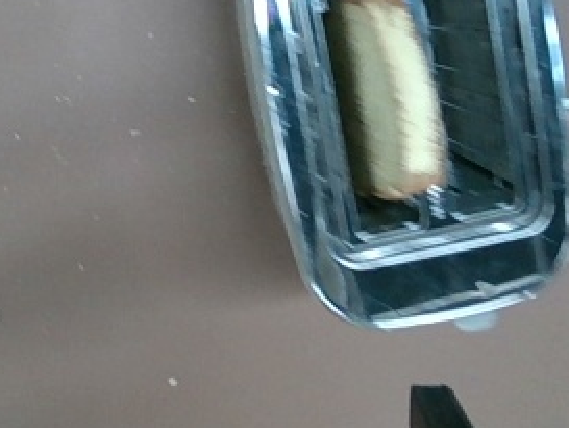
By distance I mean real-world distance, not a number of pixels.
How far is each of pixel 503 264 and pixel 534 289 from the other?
0.024 m

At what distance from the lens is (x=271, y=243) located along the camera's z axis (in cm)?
61.5

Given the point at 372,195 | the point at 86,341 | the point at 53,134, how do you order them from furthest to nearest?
the point at 86,341 → the point at 53,134 → the point at 372,195

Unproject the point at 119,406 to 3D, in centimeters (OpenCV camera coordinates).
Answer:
(-12.8, 14.6, 63.6)

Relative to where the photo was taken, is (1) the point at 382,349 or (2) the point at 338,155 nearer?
(2) the point at 338,155

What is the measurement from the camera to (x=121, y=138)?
584 millimetres

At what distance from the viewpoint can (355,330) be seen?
64.0 centimetres

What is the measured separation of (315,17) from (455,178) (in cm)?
13.6

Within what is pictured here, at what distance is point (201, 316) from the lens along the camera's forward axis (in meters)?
0.624

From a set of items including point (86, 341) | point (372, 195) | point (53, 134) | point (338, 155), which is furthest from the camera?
point (86, 341)

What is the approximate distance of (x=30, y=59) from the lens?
56.2 centimetres

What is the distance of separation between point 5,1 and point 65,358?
272mm

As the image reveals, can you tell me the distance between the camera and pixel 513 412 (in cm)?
67.0

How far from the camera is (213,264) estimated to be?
61.5cm

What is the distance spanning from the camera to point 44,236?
59.7cm

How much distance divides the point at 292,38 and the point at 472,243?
0.476 feet

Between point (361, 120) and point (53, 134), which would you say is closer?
point (361, 120)

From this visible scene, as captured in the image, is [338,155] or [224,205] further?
[224,205]

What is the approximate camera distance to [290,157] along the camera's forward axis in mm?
431

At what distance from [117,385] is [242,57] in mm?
268

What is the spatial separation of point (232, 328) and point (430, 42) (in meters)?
0.268

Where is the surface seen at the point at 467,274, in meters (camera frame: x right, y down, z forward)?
(0.098, 0.031, 0.449)

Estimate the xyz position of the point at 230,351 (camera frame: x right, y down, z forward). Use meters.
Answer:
(-0.043, 0.103, 0.634)
